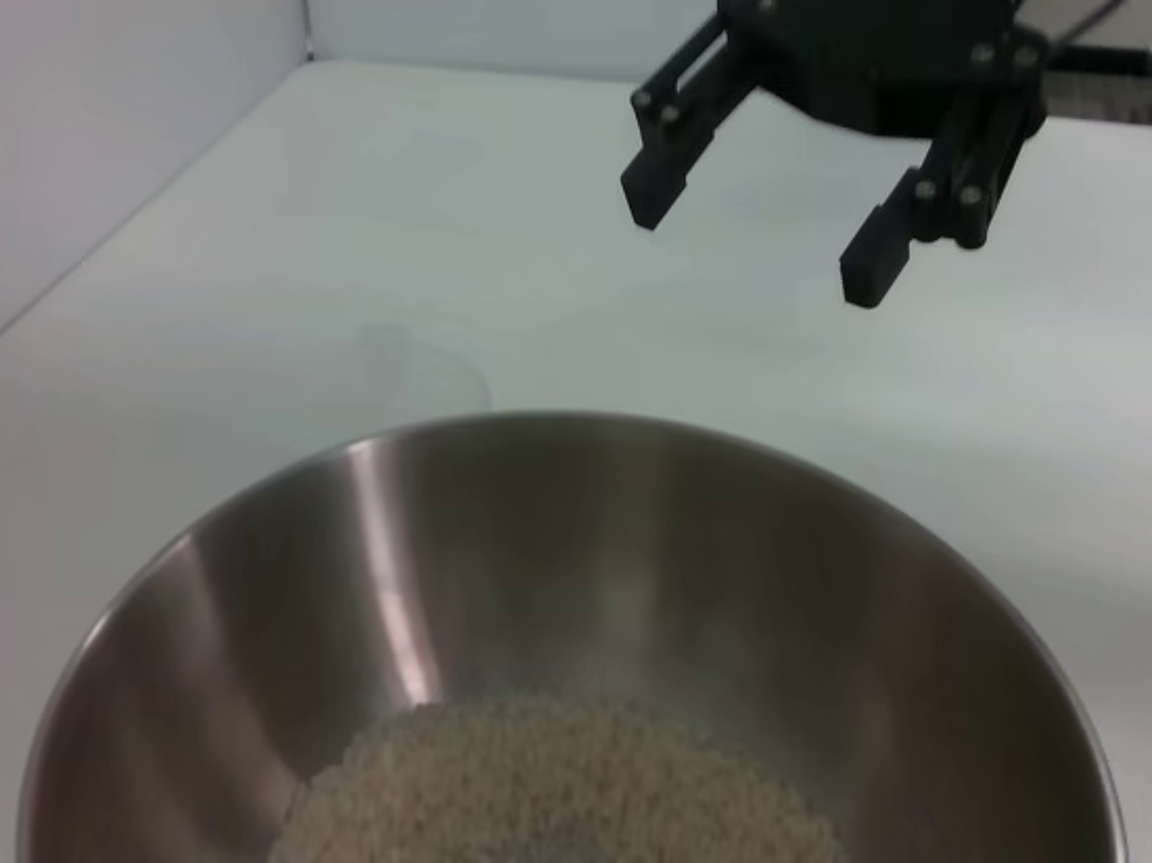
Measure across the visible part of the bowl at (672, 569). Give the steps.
True size ≈ 21.7 cm
Opposite edges: (88, 639), (1035, 639)
Apparent size = 1035 - 88 = 947 px
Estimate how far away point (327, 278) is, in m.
0.601
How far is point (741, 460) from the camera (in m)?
0.356
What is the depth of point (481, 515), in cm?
37.3
